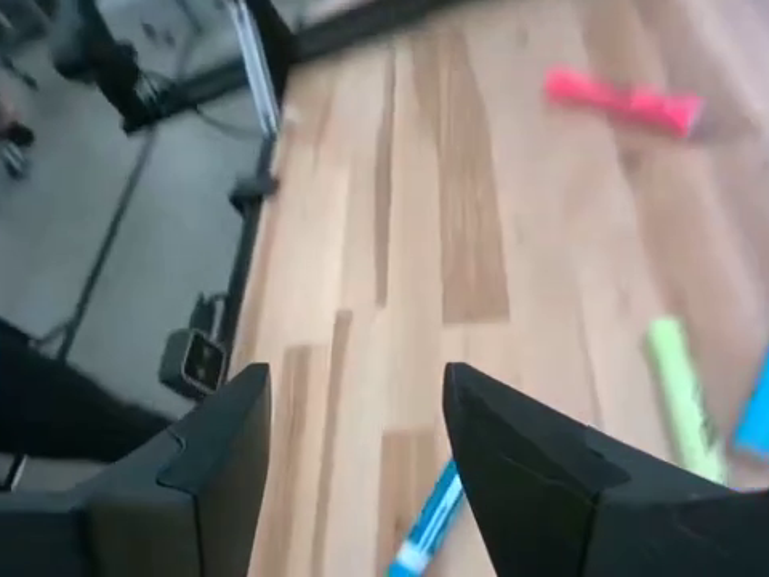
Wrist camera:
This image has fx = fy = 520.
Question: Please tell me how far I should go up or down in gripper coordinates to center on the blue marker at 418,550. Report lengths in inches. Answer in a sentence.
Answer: The gripper's vertical error to the blue marker at 418,550, expressed in its own frame, is 7.1 inches down.

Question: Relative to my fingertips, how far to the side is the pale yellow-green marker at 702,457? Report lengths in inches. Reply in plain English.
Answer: Roughly 7.1 inches to the right for the pale yellow-green marker at 702,457.

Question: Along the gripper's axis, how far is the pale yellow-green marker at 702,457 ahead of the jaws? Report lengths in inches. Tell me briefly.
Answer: 4.4 inches from the fingertips.

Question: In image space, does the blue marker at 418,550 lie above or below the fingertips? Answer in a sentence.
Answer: In the shot, the blue marker at 418,550 is below the fingertips.

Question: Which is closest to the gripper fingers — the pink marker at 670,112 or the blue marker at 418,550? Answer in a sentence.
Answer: Closer one's the blue marker.

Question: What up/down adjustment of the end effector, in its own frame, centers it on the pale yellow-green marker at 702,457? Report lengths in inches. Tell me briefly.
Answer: Just 4.2 inches down.

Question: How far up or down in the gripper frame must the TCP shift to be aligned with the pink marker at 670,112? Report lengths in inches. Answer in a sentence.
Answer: In gripper coordinates, the vertical correction needed to align with the pink marker at 670,112 is 1.8 inches up.

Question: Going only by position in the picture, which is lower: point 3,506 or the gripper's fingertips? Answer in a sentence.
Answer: In the picture, point 3,506 appears lower than the gripper's fingertips.

